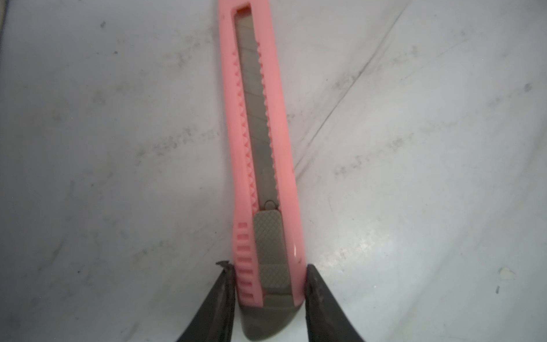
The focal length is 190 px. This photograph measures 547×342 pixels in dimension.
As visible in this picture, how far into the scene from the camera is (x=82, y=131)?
0.092 meters

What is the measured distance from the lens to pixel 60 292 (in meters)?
0.095

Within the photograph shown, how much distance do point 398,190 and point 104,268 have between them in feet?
0.503

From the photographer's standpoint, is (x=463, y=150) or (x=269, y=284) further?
(x=463, y=150)

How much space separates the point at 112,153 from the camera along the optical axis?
0.094m

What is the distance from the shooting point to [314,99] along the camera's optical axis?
0.099 meters

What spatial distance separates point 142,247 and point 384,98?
141 mm

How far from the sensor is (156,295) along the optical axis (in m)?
0.098

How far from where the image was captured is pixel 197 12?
0.093 m

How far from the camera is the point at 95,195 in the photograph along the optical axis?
0.094 meters

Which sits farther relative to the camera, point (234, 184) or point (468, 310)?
point (468, 310)

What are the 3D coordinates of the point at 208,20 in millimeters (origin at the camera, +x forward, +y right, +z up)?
(93, -32, 69)

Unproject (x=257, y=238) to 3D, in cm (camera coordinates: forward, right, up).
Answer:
(8.7, -0.7, -2.8)

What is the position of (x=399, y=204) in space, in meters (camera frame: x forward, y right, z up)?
(0.105, 0.067, -0.016)

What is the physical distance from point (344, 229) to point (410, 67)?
3.41 inches

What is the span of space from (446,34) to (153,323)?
8.12 inches

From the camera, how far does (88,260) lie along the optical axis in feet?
0.312

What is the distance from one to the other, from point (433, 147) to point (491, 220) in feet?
0.166

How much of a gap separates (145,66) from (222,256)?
96 millimetres

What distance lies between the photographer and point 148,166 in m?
0.095
